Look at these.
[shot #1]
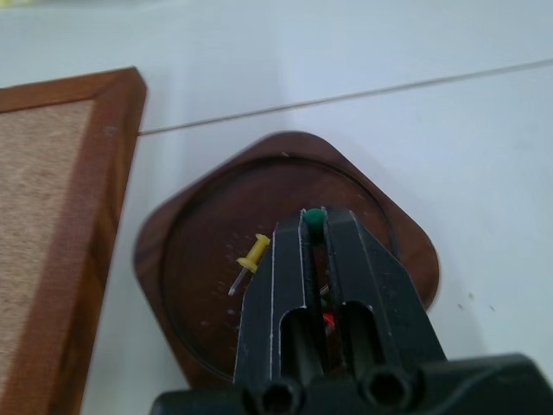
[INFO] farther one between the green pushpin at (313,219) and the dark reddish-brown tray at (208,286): The dark reddish-brown tray
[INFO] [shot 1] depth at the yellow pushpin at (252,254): 12.8cm
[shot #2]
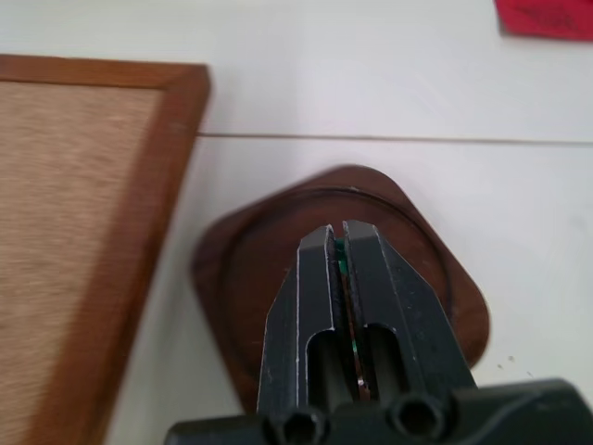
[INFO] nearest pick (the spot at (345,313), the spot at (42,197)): The spot at (345,313)
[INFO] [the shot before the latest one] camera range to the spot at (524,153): 15.6cm
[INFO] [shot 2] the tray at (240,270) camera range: 13.9cm
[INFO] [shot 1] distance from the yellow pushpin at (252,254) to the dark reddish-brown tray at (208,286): 2.0cm
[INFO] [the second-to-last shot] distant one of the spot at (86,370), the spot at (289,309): The spot at (86,370)
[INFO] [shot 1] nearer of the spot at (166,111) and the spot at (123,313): The spot at (123,313)
